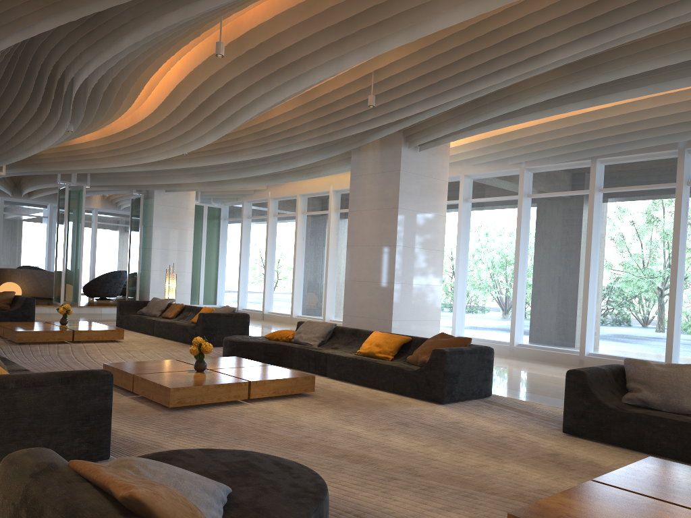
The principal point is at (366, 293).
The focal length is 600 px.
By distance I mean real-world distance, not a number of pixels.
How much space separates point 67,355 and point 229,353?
7.16 feet

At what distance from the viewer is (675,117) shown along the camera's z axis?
27.2 feet

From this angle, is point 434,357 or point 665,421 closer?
point 665,421

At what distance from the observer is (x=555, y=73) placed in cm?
679

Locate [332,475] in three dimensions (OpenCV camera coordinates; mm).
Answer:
(-213, 1143, 3763)

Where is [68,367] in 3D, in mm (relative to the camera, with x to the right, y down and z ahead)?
(-3590, 897, 7215)

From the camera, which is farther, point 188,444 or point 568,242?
point 568,242

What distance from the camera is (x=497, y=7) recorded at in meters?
4.82

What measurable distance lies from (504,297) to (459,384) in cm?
551

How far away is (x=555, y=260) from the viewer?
10736 millimetres

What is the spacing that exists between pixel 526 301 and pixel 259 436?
301 inches

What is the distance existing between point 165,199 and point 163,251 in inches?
58.4

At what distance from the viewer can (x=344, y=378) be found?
7247 mm

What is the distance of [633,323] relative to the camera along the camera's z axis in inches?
381

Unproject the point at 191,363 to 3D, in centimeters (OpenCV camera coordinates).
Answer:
(-194, 78, 664)

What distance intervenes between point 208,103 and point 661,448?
773 cm

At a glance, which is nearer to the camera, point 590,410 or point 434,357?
point 590,410

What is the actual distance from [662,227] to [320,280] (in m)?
8.53

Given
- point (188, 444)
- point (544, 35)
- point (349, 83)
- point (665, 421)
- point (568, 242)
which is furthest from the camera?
point (568, 242)

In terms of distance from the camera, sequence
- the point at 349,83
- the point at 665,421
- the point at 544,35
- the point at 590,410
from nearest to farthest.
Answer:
1. the point at 665,421
2. the point at 590,410
3. the point at 544,35
4. the point at 349,83

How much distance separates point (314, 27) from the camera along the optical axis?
20.0ft

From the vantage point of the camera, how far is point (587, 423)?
500 centimetres

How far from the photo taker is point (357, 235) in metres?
10.6
